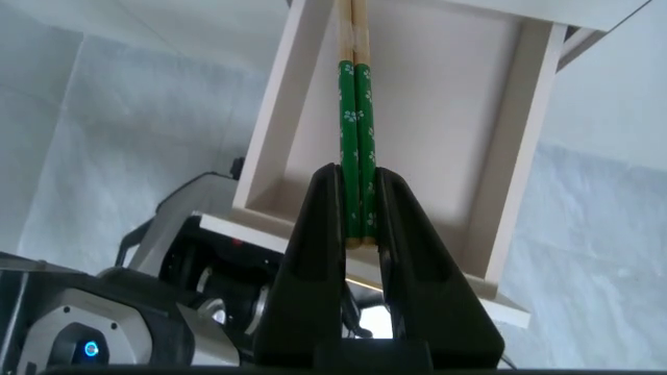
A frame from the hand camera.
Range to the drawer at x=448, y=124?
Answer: 59.3cm
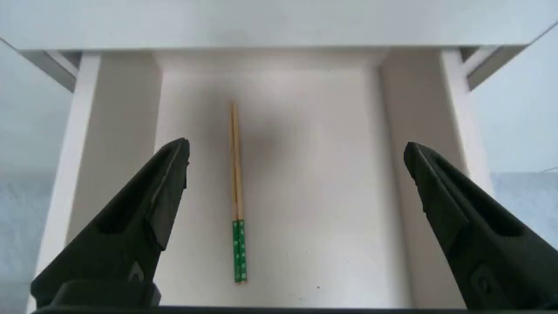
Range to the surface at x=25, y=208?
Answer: 73.9cm
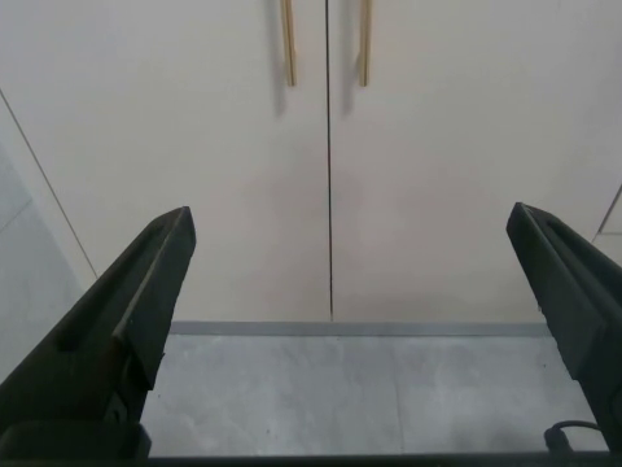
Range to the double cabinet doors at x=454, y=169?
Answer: 56.5cm
